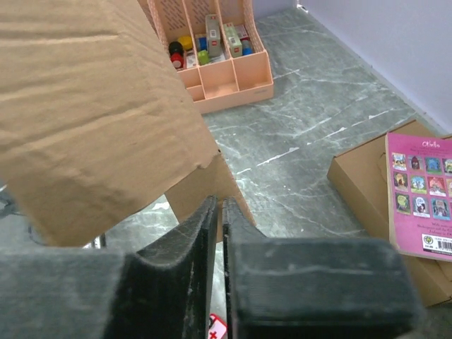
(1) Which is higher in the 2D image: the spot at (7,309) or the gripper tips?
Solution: the gripper tips
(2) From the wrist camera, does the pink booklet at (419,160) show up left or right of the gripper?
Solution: right
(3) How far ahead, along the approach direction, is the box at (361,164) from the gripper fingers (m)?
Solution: 0.228
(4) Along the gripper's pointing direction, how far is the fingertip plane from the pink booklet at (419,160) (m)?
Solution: 0.198
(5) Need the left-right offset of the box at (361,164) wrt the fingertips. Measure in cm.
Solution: right: 22.9
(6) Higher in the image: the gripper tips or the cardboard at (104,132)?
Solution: the cardboard at (104,132)
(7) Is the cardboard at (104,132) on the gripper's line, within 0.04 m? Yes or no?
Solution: no
